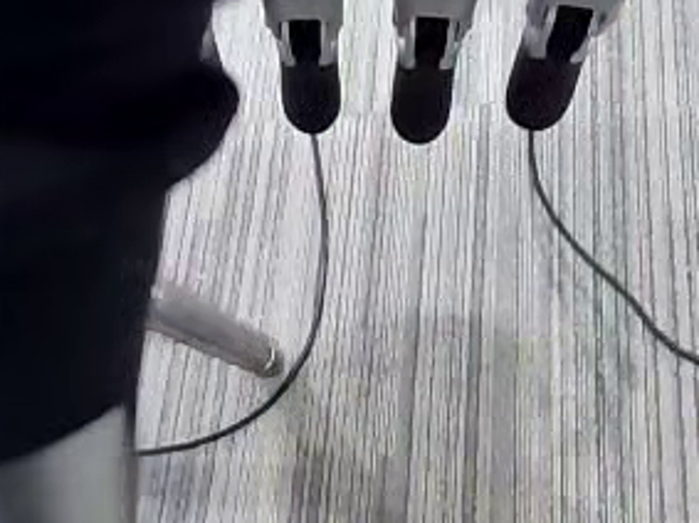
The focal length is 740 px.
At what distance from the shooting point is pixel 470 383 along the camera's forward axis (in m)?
0.619

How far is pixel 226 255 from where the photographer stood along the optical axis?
0.704 meters

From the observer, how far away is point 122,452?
9.5 centimetres

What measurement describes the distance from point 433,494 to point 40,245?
577mm

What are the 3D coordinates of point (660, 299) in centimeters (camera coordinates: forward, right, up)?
(60.2, 24.1, -2.9)

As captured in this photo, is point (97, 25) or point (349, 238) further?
point (349, 238)

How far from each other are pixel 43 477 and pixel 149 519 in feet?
1.999

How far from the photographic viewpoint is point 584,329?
60.9 cm

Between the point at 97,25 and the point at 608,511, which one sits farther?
the point at 608,511

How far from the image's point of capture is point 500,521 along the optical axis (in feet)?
1.917

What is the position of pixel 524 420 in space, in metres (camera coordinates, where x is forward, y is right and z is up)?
(0.600, 0.136, -0.125)

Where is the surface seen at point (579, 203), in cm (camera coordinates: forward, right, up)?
(64.0, 19.1, 4.9)

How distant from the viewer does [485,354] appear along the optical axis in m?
0.623

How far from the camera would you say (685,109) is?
64.1 cm

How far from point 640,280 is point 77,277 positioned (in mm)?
598

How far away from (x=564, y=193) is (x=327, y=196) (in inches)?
8.21

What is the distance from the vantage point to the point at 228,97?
7.1 cm

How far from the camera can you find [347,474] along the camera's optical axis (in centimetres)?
62.0

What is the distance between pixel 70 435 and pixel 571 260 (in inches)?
23.00

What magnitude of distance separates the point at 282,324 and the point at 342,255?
0.082 m

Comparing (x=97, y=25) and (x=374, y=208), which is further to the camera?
(x=374, y=208)
